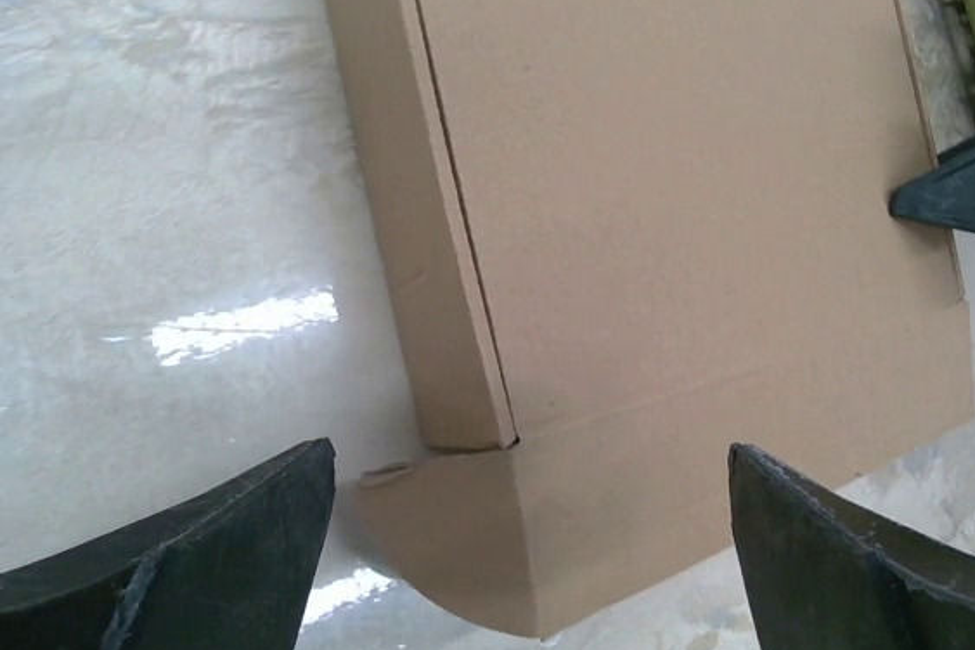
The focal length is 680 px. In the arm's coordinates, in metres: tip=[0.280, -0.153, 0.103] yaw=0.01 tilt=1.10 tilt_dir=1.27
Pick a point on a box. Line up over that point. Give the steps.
Box: pixel (636, 139)
Going straight down, the gripper lands at: (421, 458)
Error right in the picture ≈ 0.058 m
Error up in the picture ≈ 0.104 m
Picture right, in the arm's axes = (cos(yaw), sin(yaw)) = (cos(0.01), sin(0.01)) = (1.000, 0.010)
Picture up, in the arm's axes = (-sin(yaw), cos(yaw)) = (-0.010, 1.000)
Move = error right × picture right + error up × picture up = 0.058 × (1.000, 0.010) + 0.104 × (-0.010, 1.000) = (0.057, 0.105) m
New position = tip + move = (0.280, -0.153) + (0.057, 0.105) = (0.337, -0.048) m
Length of the move = √(0.057² + 0.105²) = 0.119 m
Lined up before the move (within 0.02 m)? 0.119 ≥ 0.02, so no
